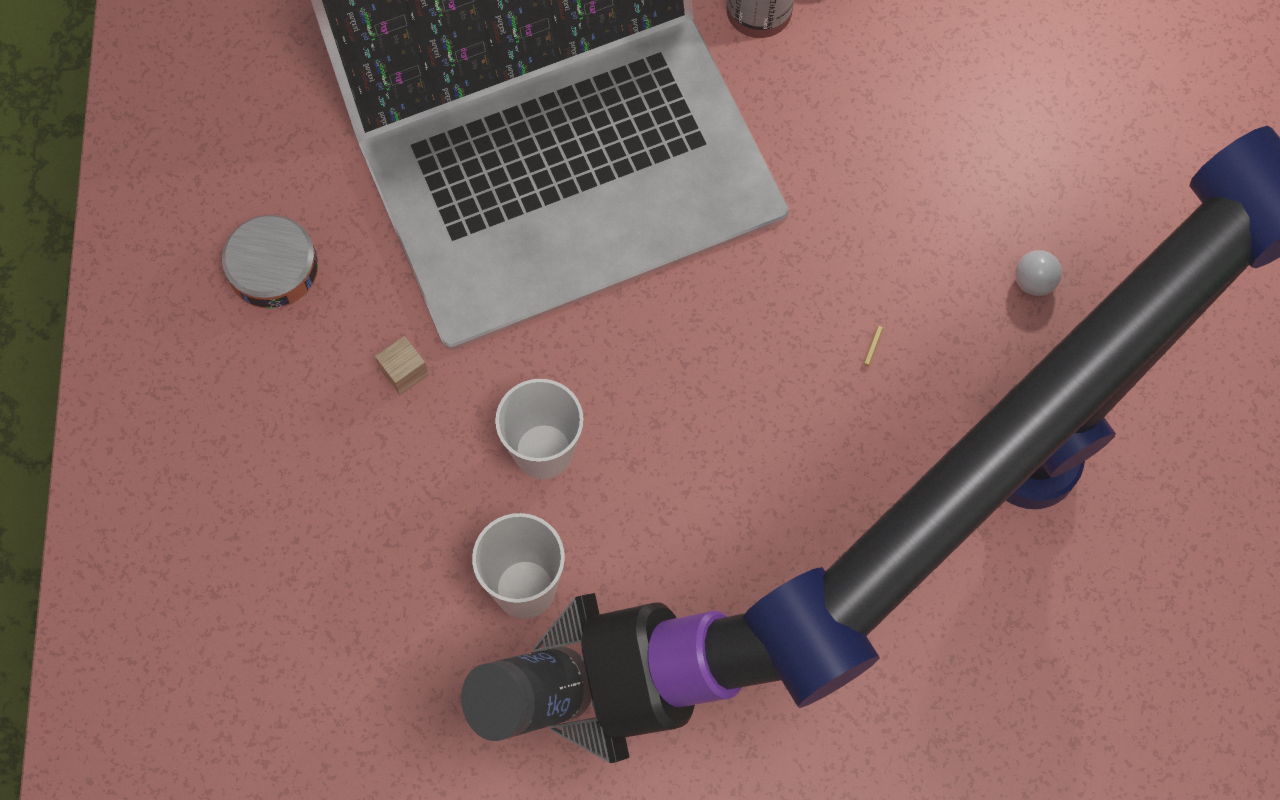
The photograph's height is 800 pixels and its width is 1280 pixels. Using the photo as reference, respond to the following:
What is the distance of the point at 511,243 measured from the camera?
66.79 inches

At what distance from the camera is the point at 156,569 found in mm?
1597

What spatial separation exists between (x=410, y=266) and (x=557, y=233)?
0.14m

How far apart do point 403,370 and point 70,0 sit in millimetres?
1179

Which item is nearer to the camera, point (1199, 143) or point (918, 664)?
point (918, 664)

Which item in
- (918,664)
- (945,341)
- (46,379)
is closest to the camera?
(918,664)

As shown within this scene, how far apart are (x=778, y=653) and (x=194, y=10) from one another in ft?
3.23

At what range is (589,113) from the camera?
68.71 inches

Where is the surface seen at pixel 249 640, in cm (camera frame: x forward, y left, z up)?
(157.5, 34.2, -21.1)

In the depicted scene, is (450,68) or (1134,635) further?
(450,68)

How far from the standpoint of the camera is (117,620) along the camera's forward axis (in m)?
1.58

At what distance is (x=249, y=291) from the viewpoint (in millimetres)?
1654

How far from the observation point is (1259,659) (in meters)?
1.57

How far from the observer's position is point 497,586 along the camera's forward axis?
5.201 ft

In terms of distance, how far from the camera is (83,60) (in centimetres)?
247.4

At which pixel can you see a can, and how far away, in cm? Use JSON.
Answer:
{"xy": [270, 261], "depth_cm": 166.3}

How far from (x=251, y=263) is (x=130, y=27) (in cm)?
31.3

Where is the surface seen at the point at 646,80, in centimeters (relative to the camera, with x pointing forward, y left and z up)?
(175.7, -0.6, 31.2)
